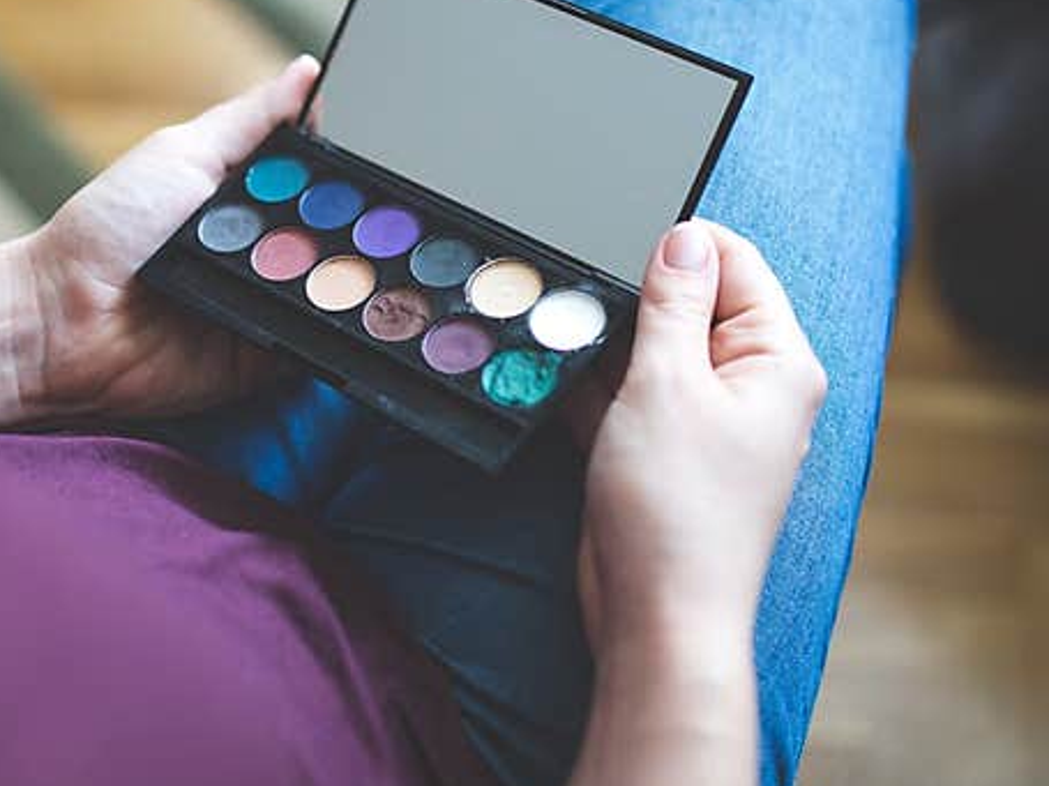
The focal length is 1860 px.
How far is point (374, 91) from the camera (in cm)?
51.0
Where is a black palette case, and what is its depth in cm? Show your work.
Location: (427, 280)
Endpoints: (146, 280), (690, 210)
Apparent span = √((690 − 146)² + (280 − 210)²) = 548 px
Actual span ≈ 14.5 cm
Depth = focal length × actual span / apparent span = 1860 × 14.5 / 548 = 49.2 cm
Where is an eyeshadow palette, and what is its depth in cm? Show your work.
Location: (457, 201)
Endpoints: (254, 339), (678, 49)
Apparent span = √((678 − 254)² + (339 − 49)²) = 514 px
Actual span ≈ 13.7 cm
Depth = focal length × actual span / apparent span = 1860 × 13.7 / 514 = 49.6 cm
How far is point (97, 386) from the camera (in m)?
0.493
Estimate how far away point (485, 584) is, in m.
0.456
